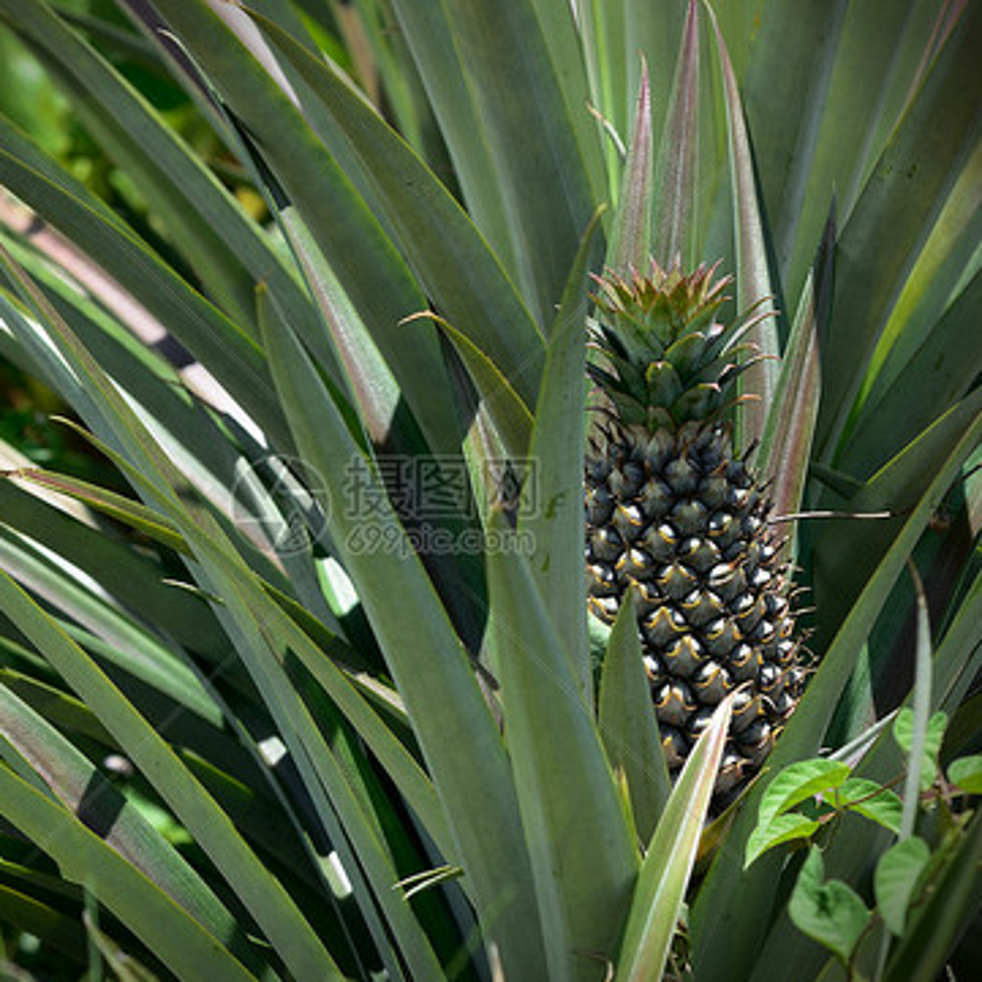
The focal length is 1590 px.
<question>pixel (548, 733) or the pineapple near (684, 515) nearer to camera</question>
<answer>That's pixel (548, 733).</answer>
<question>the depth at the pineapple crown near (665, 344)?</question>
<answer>Maybe 797 mm.</answer>
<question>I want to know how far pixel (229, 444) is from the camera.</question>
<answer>Approximately 1019 mm.</answer>
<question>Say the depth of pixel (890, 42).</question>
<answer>Estimated at 926 mm.</answer>
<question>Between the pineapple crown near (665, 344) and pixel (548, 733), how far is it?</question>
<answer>I'd say 238 mm.</answer>
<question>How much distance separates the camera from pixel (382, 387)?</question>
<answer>I'd say 963 mm.</answer>
